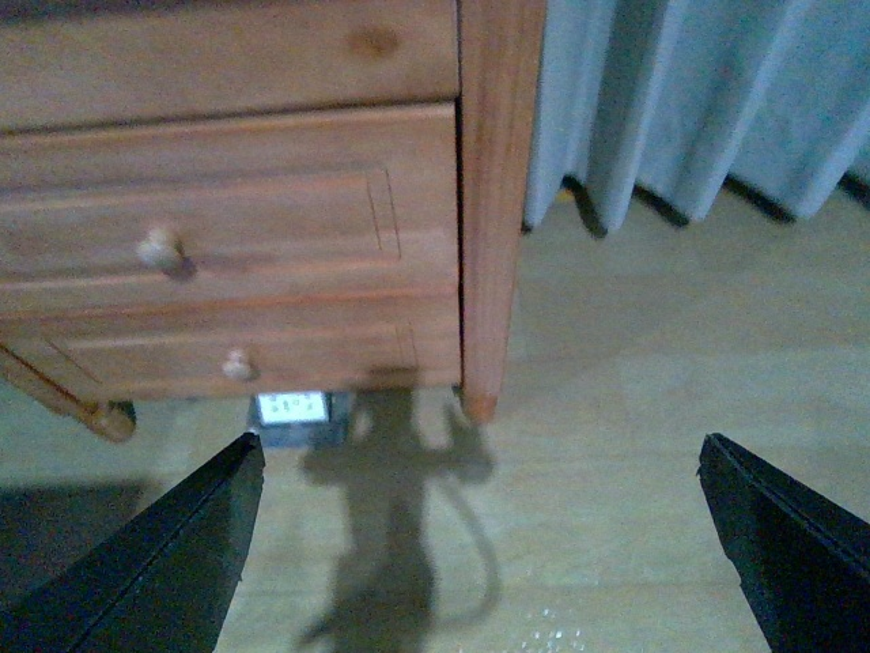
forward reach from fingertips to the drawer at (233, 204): 230 millimetres
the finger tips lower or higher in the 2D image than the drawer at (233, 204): lower
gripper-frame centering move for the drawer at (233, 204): 125 millimetres left, then 22 millimetres down
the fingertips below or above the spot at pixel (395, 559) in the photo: above
